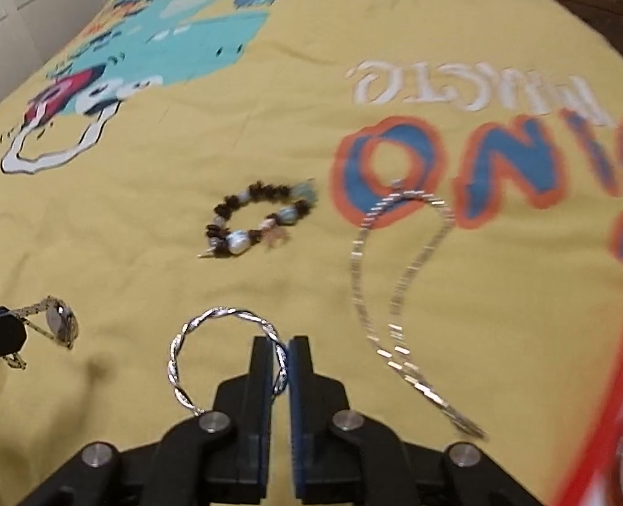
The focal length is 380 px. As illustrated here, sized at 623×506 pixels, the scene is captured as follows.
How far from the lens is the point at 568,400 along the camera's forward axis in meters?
0.151

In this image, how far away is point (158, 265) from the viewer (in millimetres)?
243

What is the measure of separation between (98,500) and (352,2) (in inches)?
27.31

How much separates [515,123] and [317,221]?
0.197 m

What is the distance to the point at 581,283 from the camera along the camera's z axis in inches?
7.36

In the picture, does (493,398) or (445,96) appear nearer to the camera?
(493,398)

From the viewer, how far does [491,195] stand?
9.32 inches

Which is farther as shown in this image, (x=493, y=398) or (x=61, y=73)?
(x=61, y=73)

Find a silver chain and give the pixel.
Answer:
(400, 302)

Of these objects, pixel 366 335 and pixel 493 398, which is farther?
pixel 366 335

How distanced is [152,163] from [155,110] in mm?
106

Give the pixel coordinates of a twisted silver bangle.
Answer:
(218, 356)

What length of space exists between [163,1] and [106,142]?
0.769m

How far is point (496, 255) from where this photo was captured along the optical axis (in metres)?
0.211

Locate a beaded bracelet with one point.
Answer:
[258,224]

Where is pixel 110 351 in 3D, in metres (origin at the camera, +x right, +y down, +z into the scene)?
(-0.125, 0.062, 0.207)

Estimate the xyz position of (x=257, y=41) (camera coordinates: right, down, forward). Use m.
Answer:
(-0.072, -0.302, 0.476)

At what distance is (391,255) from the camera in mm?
223

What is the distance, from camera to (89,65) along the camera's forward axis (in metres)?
0.587

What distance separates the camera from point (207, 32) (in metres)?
0.549
